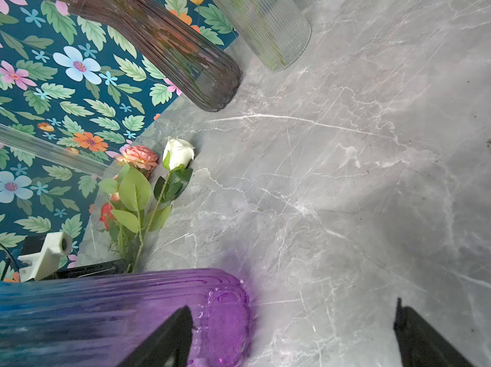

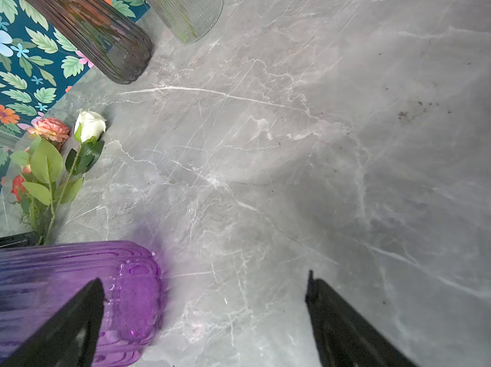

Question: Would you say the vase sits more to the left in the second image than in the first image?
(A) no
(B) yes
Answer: (B)

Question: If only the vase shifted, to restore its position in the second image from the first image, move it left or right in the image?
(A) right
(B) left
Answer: (B)

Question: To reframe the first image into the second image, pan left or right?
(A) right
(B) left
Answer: (A)

